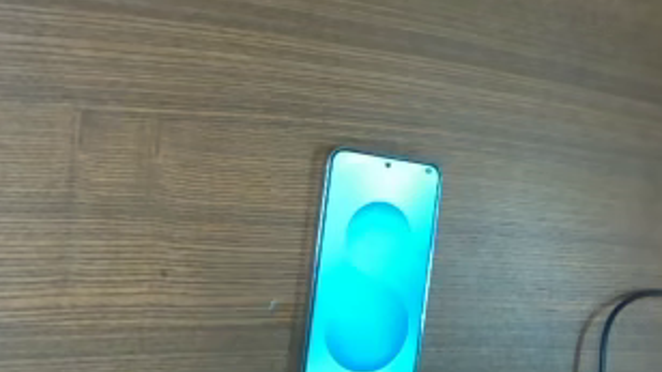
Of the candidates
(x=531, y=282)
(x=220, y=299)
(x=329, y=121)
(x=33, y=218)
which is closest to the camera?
(x=33, y=218)

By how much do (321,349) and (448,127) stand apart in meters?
0.149

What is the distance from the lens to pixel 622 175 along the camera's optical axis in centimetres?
47.1

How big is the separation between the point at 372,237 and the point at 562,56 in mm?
180

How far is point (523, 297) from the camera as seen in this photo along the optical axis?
43.8 cm

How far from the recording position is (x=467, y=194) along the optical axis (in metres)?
0.421

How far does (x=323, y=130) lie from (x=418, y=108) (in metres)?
0.061

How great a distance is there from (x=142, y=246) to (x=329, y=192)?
0.333 ft

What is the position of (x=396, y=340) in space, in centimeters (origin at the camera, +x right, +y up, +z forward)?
(3.7, -8.8, 39.1)

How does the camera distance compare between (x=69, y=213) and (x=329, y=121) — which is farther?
(x=329, y=121)

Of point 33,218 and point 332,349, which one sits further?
point 332,349

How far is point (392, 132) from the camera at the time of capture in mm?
401

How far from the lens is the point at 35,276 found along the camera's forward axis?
326mm

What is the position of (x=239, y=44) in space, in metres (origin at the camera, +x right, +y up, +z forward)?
(-0.047, 0.074, 0.366)

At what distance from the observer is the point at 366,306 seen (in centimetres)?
38.5

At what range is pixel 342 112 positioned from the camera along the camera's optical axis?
389mm

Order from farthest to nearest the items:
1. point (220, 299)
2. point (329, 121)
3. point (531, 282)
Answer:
point (531, 282) > point (329, 121) > point (220, 299)

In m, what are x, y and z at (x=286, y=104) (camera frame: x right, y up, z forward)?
(-0.023, 0.043, 0.376)

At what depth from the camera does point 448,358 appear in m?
0.415

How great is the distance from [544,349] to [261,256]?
202mm

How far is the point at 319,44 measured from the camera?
38.4 centimetres

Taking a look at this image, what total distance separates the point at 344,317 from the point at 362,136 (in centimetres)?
10.1
